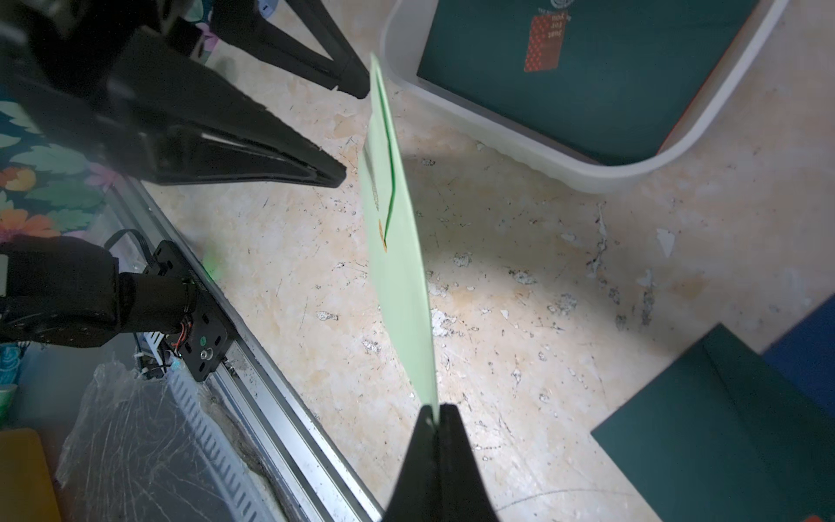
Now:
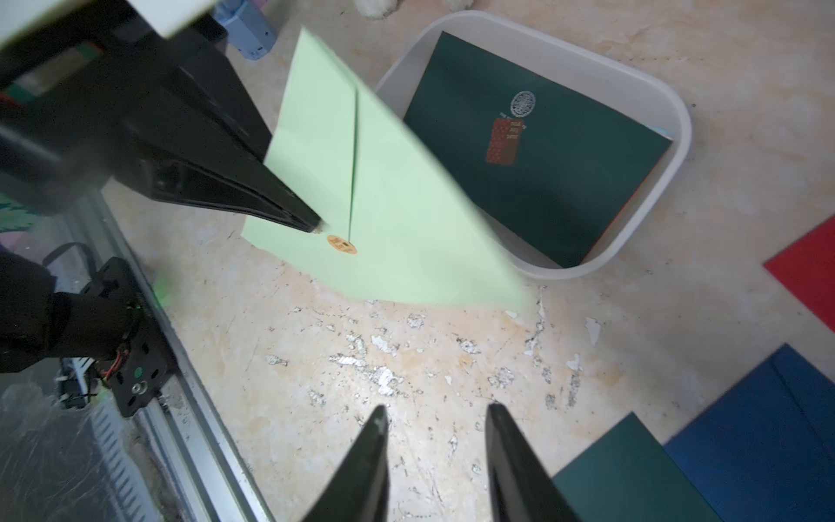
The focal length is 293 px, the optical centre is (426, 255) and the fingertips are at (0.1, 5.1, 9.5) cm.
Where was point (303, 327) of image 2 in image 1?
[349, 281]
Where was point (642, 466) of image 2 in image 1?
[737, 379]
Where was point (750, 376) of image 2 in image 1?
out of view
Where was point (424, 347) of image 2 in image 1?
[474, 284]
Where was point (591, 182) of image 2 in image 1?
[657, 66]
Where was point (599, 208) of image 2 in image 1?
[668, 96]
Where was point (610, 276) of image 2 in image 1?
[683, 179]
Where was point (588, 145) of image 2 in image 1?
[652, 20]
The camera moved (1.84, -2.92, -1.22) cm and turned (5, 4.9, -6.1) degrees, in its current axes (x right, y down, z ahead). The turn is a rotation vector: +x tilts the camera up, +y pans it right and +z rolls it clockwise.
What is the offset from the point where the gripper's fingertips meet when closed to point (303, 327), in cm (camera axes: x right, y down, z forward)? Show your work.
Match in image 1: (349, 281)
Lens distortion: small, but non-square pixels can throw off triangulation
Depth ≈ 30.6 cm
Right of the camera ≈ -12.9 cm
Down from the camera ≈ 7.0 cm
From the fingertips = (right, down, depth) − fingertips = (-12.9, 7.0, 30.6) − (0.1, 5.1, 9.5) = (-13.0, 1.9, 21.1) cm
Between the fingers? no
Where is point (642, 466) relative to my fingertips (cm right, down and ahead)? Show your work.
Match in image 1: (737, 379)
Lens distortion: small
Corrected for the turn = (737, 379) rotated by (-5, -4.9, 6.1) degrees = (685, 429)
Parallax in x = 685 − 642 = 43 px
Pixels from centre = 685 − 426 = 259 px
Depth = (focal length × move right − pixels from centre × move ahead) / parallax = (293 × 1.84 − 259 × (-1.22)) / 43 = (539.12 − (-315.98)) / 43 = 855.1 / 43 = 19.9 cm
Right of the camera ≈ 14.6 cm
Down from the camera ≈ 13.5 cm
From the fingertips = (right, down, depth) − fingertips = (14.6, 13.5, 19.9) − (0.1, 5.1, 9.5) = (14.5, 8.4, 10.4) cm
Between the fingers? no
